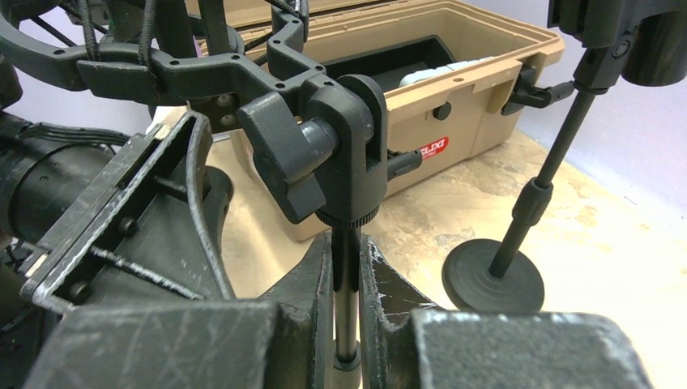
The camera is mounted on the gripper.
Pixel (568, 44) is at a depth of fifty-three centimetres.
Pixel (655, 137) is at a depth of forty-seven centimetres.
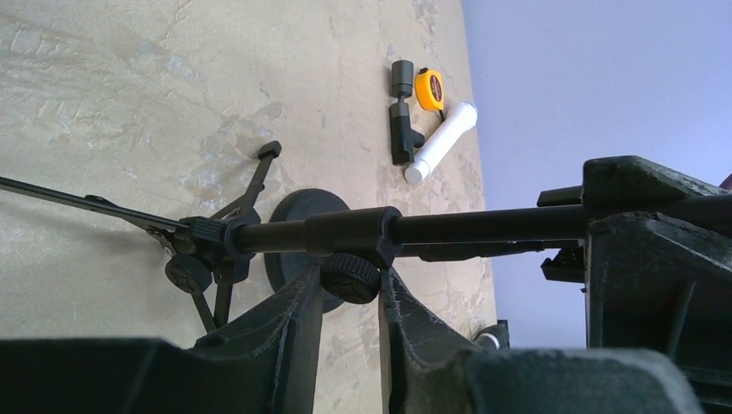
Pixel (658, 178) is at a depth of ten centimetres.
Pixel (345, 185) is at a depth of thirty-eight centimetres.
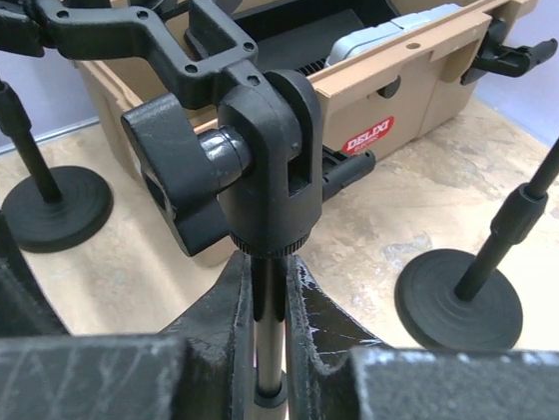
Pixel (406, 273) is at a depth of forty centimetres.
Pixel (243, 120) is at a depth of nine centimetres.
